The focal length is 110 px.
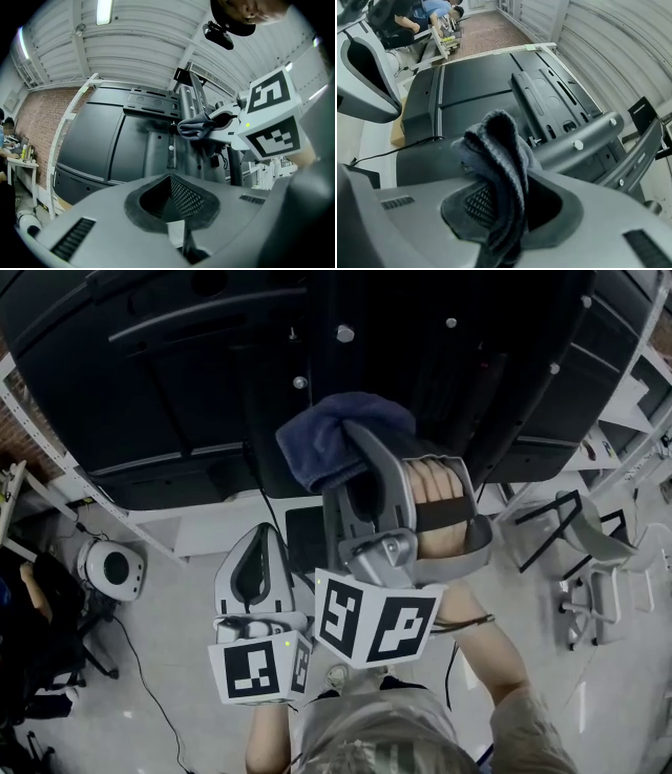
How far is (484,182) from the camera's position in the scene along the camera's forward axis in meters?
0.081

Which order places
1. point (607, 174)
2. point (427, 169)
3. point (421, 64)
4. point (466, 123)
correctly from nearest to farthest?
point (607, 174) → point (427, 169) → point (466, 123) → point (421, 64)

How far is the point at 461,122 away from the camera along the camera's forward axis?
293mm

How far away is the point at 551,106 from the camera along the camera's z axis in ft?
0.699

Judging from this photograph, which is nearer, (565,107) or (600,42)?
(565,107)

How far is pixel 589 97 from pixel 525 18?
364.3 cm

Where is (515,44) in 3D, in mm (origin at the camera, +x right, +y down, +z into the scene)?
(211, -1886, 1831)

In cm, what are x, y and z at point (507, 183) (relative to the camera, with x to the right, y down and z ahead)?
(0.2, 3.6, 7.8)

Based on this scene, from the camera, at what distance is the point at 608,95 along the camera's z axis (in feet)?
3.656

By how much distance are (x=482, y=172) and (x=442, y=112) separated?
0.962 ft

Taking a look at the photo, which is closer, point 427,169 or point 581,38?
point 427,169

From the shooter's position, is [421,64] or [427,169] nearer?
[427,169]

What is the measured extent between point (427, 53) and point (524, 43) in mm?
2292

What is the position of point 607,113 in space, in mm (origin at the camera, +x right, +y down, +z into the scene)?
(194, -31, 153)

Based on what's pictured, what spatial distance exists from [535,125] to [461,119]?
20.4cm

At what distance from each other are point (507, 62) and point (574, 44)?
1.921 metres

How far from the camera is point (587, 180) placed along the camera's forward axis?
15.6 centimetres

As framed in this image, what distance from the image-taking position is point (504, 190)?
0.083 m

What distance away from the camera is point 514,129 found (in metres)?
0.080

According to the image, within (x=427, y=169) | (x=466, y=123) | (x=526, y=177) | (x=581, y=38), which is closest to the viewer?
(x=526, y=177)

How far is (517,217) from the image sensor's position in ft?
0.291

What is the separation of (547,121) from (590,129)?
0.079 m

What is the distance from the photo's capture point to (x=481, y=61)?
416 mm
